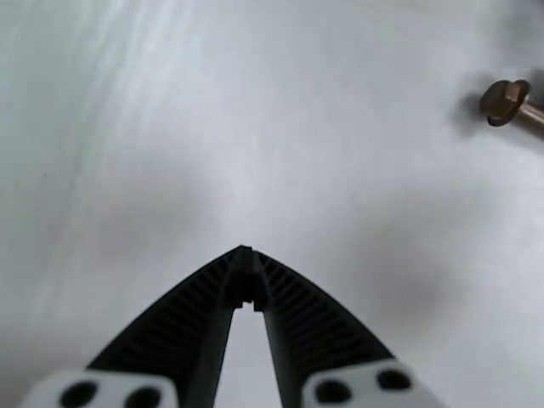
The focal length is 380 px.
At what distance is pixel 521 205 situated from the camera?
0.555 feet

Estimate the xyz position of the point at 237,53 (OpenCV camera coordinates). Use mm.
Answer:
(-14, -63, 161)

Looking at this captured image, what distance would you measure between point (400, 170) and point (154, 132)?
0.345 feet

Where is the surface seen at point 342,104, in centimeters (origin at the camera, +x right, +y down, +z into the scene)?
(3.0, -4.2, 16.4)

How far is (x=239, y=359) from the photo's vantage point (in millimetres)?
159

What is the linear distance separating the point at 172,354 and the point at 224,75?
0.377ft

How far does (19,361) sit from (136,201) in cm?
7.9

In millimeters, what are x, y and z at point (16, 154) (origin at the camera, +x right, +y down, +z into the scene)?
(-102, -20, 154)

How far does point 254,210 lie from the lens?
0.16 meters

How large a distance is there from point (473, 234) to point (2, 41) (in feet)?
0.69

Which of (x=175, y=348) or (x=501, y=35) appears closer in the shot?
(x=175, y=348)

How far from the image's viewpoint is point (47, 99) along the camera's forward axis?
15.5 cm

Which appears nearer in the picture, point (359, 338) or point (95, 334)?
point (359, 338)

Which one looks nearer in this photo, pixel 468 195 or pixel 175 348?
pixel 175 348

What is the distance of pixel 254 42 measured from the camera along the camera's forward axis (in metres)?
0.16

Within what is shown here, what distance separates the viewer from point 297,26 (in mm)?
163

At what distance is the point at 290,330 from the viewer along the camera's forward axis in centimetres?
9.5

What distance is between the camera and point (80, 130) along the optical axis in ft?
0.51

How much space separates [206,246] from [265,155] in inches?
1.79

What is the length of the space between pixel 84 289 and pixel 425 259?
0.14m

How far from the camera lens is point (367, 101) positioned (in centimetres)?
16.5
